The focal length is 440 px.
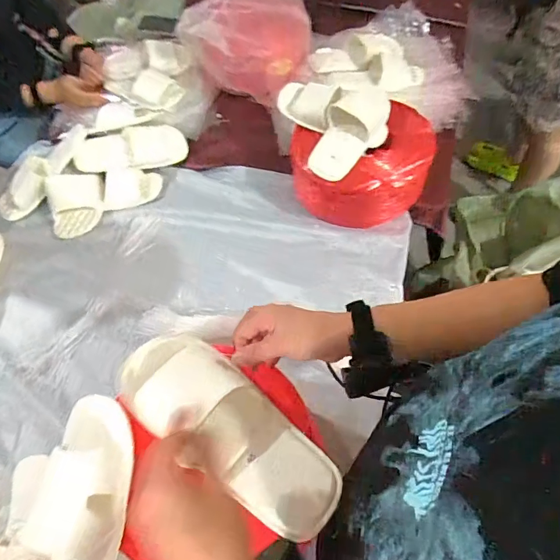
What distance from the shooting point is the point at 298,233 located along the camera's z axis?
3.133ft

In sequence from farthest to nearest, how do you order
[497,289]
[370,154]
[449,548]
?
[370,154], [497,289], [449,548]

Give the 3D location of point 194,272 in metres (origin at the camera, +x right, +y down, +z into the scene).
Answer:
(-0.180, -0.017, 0.936)

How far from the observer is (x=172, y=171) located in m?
1.069

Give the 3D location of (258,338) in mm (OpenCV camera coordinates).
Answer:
(-23, 63, 477)

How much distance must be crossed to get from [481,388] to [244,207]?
0.784m

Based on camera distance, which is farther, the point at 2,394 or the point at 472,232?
the point at 472,232

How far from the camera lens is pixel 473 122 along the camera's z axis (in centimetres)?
117.7

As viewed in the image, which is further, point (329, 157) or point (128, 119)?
point (128, 119)

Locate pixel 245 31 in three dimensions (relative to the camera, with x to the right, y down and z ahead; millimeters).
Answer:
(-84, -608, 1078)

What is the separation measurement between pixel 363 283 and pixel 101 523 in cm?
61.8

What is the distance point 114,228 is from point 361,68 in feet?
2.445

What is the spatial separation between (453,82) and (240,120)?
533mm

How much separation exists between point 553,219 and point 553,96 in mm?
306

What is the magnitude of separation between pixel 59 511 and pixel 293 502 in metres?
0.220

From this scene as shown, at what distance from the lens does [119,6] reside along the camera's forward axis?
186.6 centimetres

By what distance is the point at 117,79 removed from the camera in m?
1.242

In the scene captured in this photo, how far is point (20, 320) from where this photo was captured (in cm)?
85.6

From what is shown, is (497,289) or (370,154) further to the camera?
(370,154)

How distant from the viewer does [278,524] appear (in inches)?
17.12

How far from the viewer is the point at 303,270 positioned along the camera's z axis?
899mm

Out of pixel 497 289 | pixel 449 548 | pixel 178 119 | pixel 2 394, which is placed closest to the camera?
pixel 449 548

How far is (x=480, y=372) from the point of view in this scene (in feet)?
0.890
